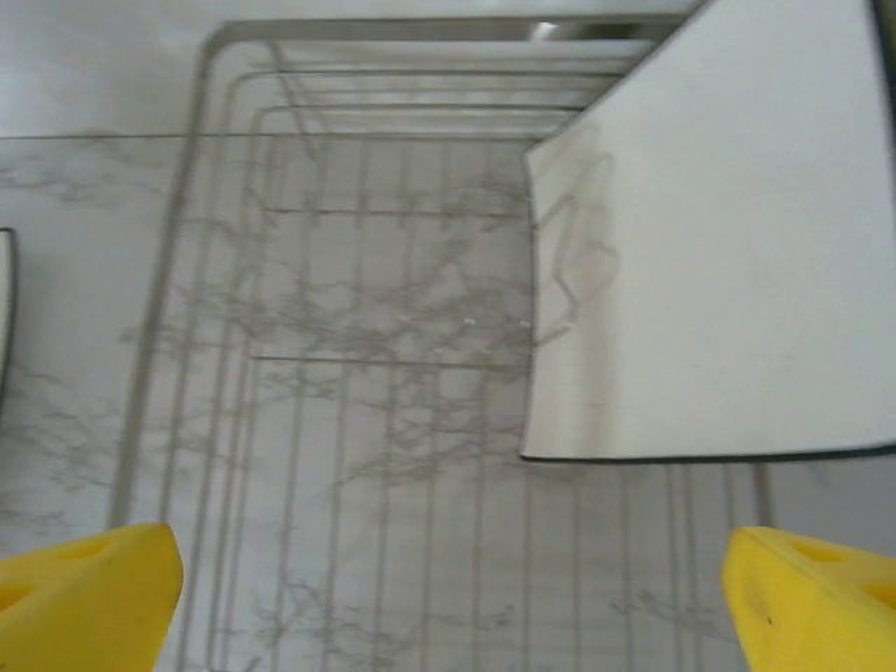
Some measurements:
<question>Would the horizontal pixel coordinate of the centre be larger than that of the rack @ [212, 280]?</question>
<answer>Yes.</answer>
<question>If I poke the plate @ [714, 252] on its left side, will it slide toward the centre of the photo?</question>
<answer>No.</answer>
